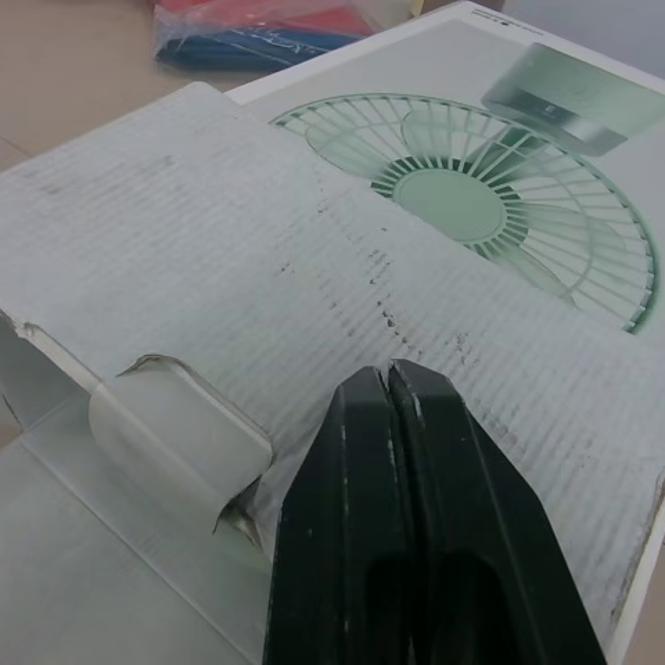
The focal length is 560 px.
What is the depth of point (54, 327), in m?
0.10
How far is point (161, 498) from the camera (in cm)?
9.6
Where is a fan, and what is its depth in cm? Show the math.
Pixel: (500, 187)
Edge pixels: (351, 95), (656, 283)
Apparent size = √((656 − 351)² + (283 − 95)²) = 358 px
Actual size ≈ 10.5 cm
Distance from the camera = focal length × actual size / apparent size = 560 × 10.5 / 358 = 16.4 cm
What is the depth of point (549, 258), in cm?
13.7
